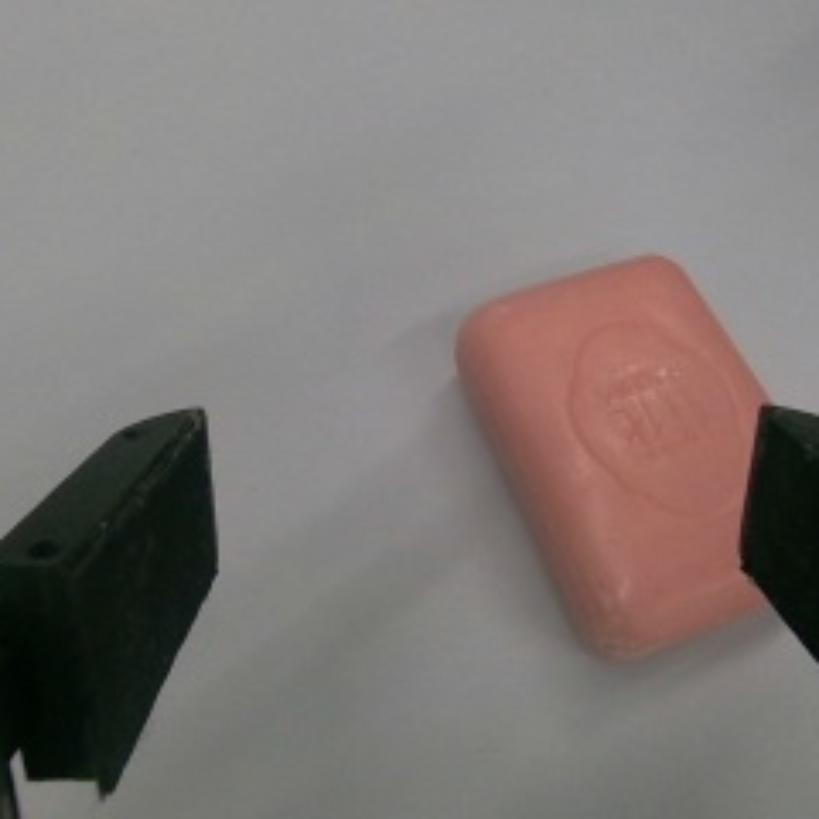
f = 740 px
Query: Ignore everything else; how wide is the soap bar (mm)? A rough figure will do. Format: JSON
Result: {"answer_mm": 54}
Query: the depth at the soap bar (mm)? A rough figure will do. Format: JSON
Result: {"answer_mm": 142}
